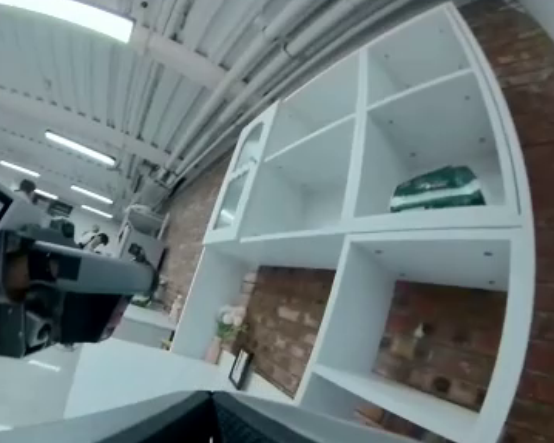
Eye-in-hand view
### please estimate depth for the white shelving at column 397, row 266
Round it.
49 centimetres

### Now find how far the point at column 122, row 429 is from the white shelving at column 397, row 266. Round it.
54 centimetres

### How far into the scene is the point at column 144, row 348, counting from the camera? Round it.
76 centimetres

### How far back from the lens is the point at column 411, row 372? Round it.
50 centimetres

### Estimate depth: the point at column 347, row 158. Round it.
76 centimetres

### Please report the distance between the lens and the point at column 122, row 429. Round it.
5 centimetres

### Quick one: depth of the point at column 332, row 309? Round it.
40 centimetres

